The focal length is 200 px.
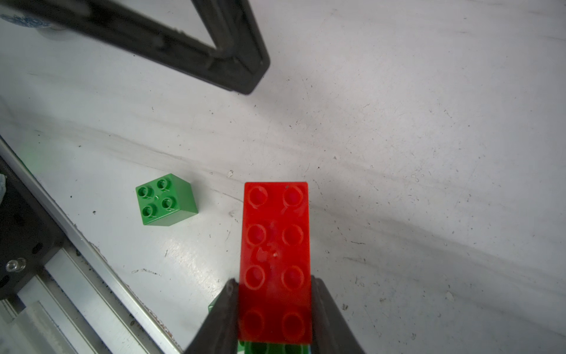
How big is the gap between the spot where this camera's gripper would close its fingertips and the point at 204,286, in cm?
11.8

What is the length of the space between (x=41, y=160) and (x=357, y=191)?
1.110ft

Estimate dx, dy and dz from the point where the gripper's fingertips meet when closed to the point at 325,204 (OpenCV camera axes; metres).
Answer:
(0.049, -0.025, 0.104)

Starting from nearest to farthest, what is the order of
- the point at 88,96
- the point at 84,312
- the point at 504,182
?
the point at 84,312 → the point at 504,182 → the point at 88,96

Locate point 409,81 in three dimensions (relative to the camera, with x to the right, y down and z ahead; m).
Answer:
(0.157, -0.104, 0.232)

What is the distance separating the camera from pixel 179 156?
0.213 meters

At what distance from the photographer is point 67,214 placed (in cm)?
20.0

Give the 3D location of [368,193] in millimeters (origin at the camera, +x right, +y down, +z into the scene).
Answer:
(95, 16, 201)

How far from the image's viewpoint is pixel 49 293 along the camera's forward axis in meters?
0.184

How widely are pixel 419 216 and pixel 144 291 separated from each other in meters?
0.269

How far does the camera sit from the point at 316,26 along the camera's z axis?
25.2cm

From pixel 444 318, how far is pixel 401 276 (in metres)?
0.046

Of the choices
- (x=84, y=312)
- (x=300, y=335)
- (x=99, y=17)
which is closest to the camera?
(x=99, y=17)

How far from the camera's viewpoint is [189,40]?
6.9cm

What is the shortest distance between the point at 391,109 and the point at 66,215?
1.181 feet

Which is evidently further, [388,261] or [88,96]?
[88,96]

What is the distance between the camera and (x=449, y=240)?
0.624 feet

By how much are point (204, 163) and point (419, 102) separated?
0.248 meters

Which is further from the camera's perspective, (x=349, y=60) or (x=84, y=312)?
(x=349, y=60)

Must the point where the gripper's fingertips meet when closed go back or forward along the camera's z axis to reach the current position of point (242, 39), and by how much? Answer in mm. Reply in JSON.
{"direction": "back", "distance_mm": 21}

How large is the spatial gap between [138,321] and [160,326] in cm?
2.2

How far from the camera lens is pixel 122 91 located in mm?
233

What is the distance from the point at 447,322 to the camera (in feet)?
0.571

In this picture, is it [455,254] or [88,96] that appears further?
[88,96]

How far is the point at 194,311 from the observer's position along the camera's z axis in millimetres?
178

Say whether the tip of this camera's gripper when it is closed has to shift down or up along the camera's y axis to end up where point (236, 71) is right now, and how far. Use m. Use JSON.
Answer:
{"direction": "up", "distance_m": 0.090}

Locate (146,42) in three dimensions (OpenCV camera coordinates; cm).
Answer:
(-4.2, -4.0, 6.4)
